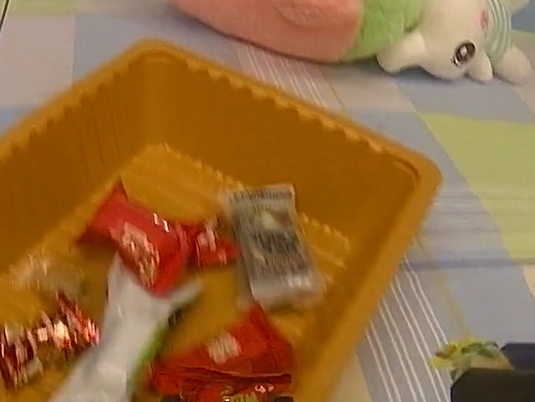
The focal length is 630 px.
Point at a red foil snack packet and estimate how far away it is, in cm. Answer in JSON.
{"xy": [154, 246], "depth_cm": 33.2}
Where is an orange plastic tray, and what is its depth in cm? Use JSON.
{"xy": [164, 121], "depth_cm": 41.5}
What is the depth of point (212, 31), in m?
0.574
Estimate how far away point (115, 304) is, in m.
0.302
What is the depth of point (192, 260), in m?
0.352
